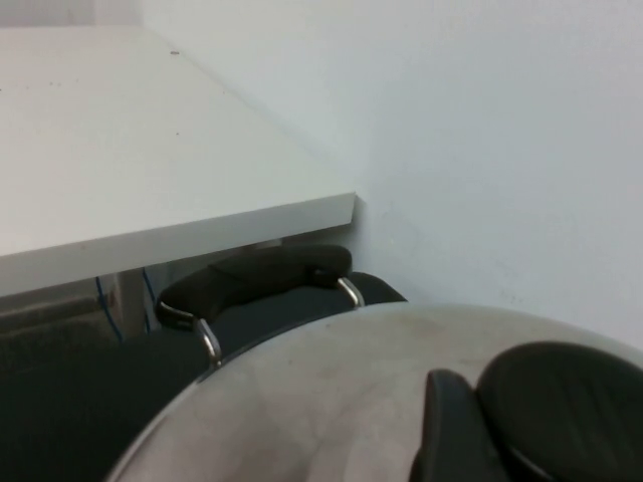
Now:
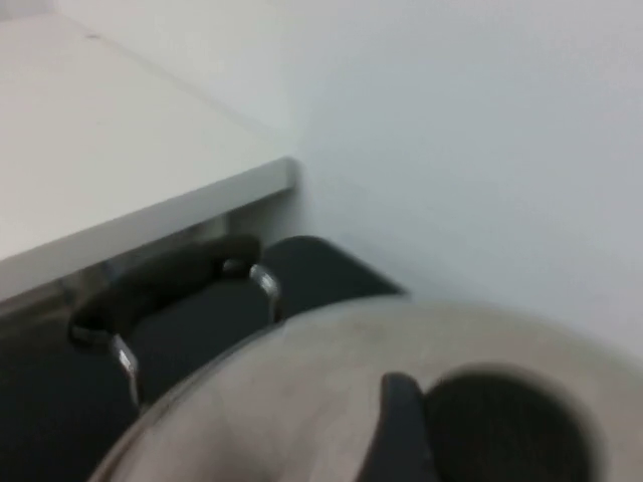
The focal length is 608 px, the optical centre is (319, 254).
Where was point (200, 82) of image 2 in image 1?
[276, 109]
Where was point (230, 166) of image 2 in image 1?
[296, 191]
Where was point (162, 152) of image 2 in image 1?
[230, 168]
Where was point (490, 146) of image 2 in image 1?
[577, 207]
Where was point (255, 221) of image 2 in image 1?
hidden
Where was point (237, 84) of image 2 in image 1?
[314, 115]
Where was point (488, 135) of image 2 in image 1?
[576, 196]
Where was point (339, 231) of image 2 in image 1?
[393, 274]
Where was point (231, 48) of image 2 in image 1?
[315, 79]
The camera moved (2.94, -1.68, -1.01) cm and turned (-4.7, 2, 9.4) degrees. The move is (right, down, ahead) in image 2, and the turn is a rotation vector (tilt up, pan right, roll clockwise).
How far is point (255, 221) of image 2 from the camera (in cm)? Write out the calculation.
Same point in image 1: hidden, so can't triangulate
Estimated depth: about 71.8 cm
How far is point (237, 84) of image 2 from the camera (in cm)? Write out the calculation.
Same point in image 1: (314, 115)
Lens distortion: small
With the camera's turn undone = (314, 115) rotated by (4.7, -2, -9.4) degrees = (265, 66)
Parallax in x = 265 - 237 = 28 px
Pixels from centre = 265 - 319 = -54 px
Depth = (focal length * move right - pixels from centre * move ahead) / parallax = (608 * 2.94 - (-54) * (-1.01)) / 28 = (1787.52 - 54.54) / 28 = 1732.98 / 28 = 61.9 cm
